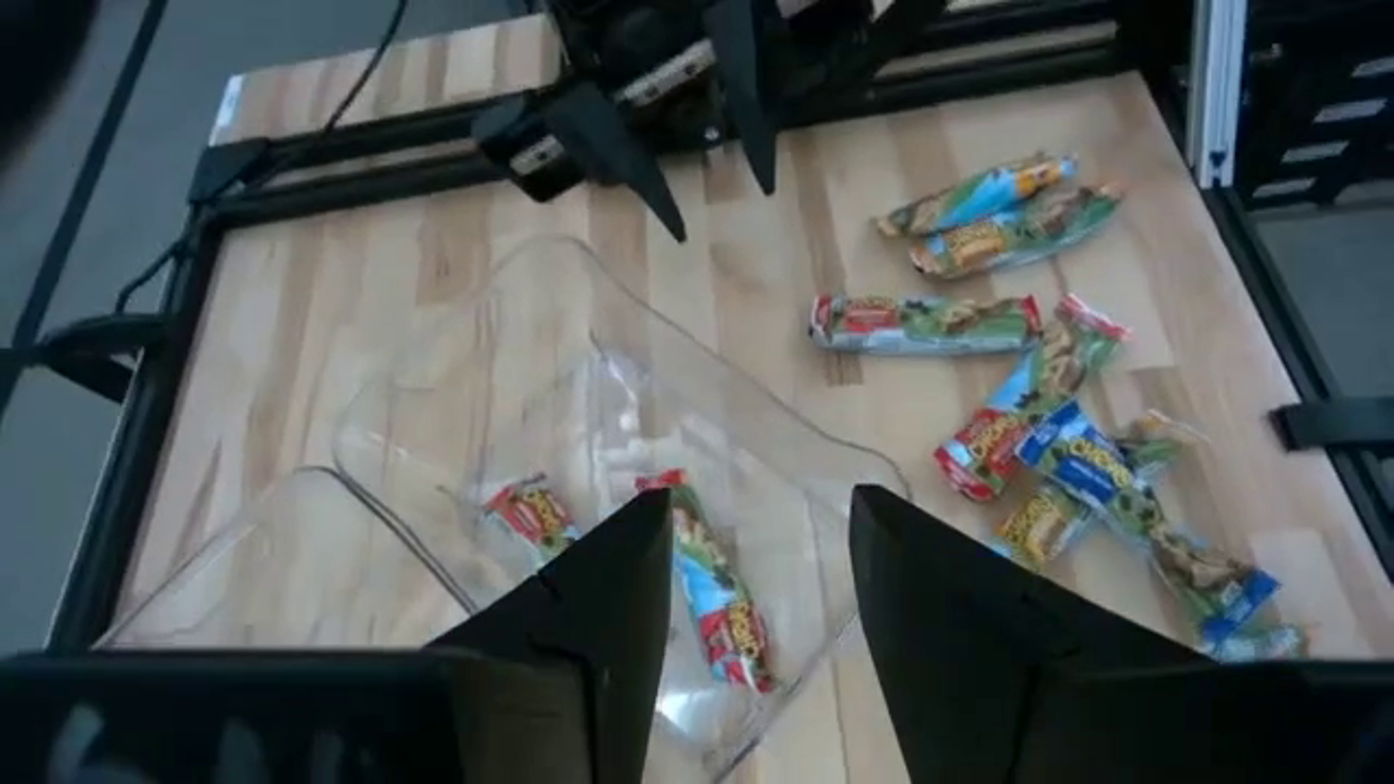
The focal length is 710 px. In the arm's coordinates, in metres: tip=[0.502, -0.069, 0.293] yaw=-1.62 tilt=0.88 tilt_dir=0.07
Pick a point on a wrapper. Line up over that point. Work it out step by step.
Wrapper: pixel (874, 325)
Spot straight below the gripper: (810, 718)
Offset right in the image ≈ 0.056 m
Offset up in the image ≈ 0.212 m
Image right, in the arm's axes = (cos(yaw), sin(yaw)) = (cos(-1.62), sin(-1.62)) = (-0.049, -0.999)
Image up, in the arm's axes = (-sin(yaw), cos(yaw)) = (0.999, -0.049)
Move = offset right × image right + offset up × image up = 0.056 × (-0.049, -0.999) + 0.212 × (0.999, -0.049) = (0.209, -0.066) m
Target = tip + move = (0.502, -0.069) + (0.209, -0.066) = (0.711, -0.135) m
Length of the move = √(0.209² + (-0.066)²) = 0.219 m
Lined up to begin with (within 0.02 m)? 0.219 ≥ 0.02, so no
